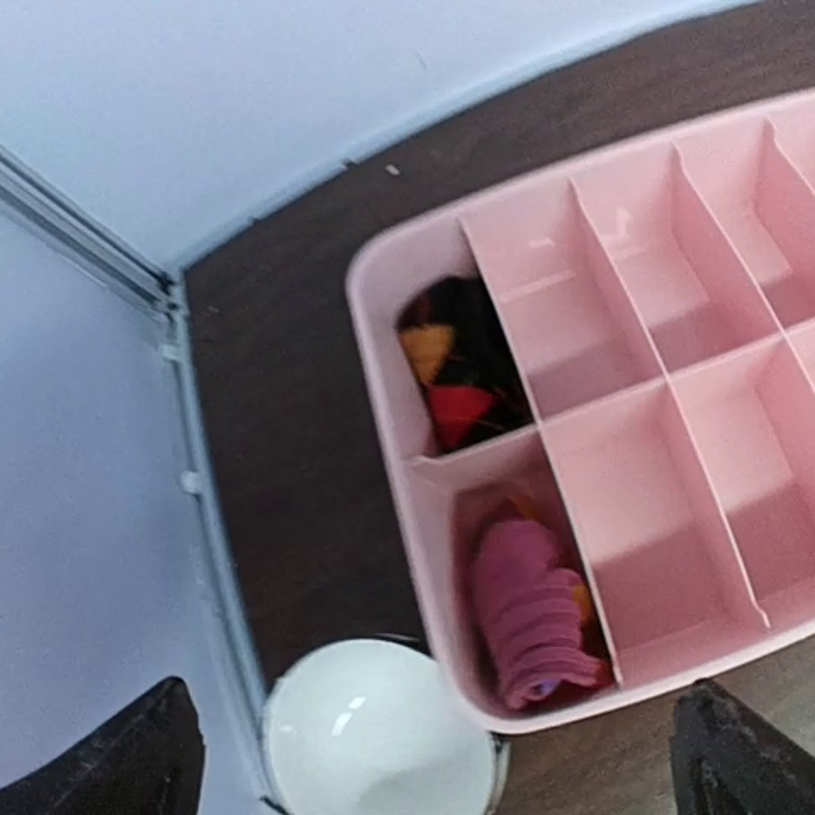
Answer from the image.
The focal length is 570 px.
> Determine the axial distance between the fingertips and the small white dish at x=369, y=737.
A) 10 centimetres
B) 5 centimetres
C) 3 centimetres
A
> sideways offset the small white dish at x=369, y=737 vs gripper
A) left by 3 centimetres
B) right by 3 centimetres
A
